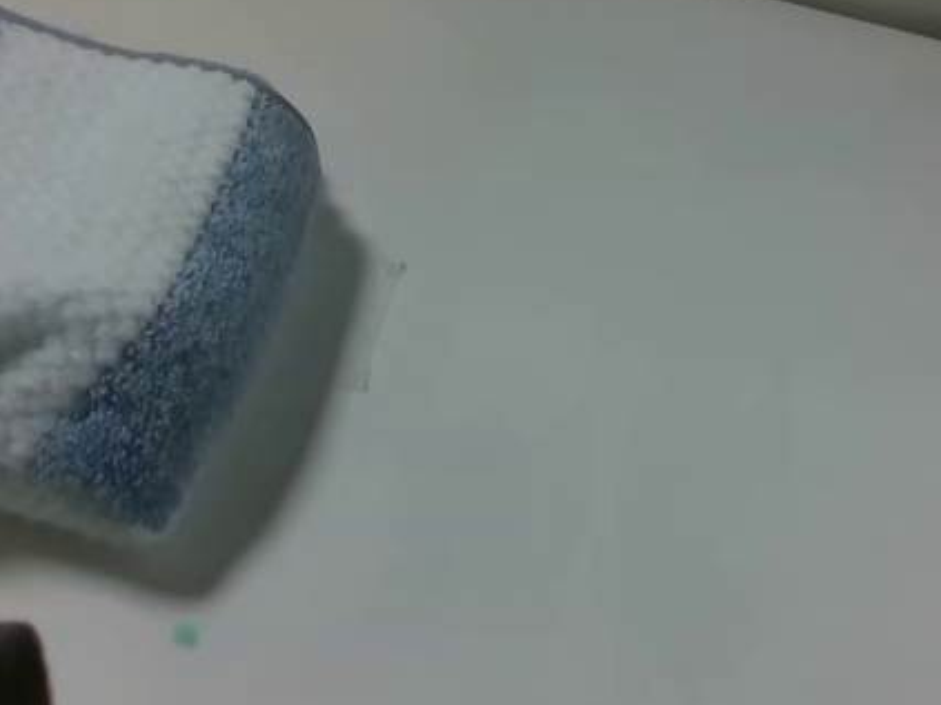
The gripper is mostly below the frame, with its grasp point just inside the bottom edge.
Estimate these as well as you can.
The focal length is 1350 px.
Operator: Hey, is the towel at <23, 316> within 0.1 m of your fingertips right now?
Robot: no
